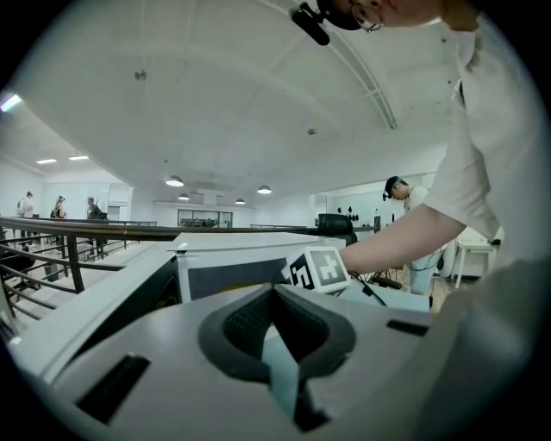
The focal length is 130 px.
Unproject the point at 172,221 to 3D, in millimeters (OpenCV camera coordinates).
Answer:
(-5211, 49, 5547)

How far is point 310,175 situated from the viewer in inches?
175.39

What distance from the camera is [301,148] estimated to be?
12.571 ft

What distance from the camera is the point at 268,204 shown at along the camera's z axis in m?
6.54

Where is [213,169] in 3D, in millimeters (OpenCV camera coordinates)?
(-2561, -2104, 4867)

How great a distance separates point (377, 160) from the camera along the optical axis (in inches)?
107.03

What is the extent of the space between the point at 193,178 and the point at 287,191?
435.7 cm

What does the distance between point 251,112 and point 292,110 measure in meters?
0.94

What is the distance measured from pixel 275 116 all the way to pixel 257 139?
997 millimetres

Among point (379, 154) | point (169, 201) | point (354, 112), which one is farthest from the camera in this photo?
point (169, 201)

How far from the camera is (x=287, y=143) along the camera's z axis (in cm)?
362.6

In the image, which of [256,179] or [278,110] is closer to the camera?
[278,110]

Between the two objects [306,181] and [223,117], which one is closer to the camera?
[223,117]

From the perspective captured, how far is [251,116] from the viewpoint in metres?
2.57

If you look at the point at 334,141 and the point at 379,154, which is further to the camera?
the point at 334,141

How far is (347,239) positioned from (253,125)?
3398 millimetres

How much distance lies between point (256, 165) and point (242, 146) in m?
1.22

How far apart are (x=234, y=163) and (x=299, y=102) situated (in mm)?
3263

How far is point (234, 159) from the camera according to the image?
4354 millimetres

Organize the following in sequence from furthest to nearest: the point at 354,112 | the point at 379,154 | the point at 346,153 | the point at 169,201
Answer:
the point at 169,201 > the point at 346,153 > the point at 379,154 > the point at 354,112

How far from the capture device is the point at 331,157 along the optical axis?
3.71 metres

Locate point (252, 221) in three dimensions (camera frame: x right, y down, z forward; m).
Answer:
(-1.268, 0.048, 7.004)

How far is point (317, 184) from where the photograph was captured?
169.62 inches
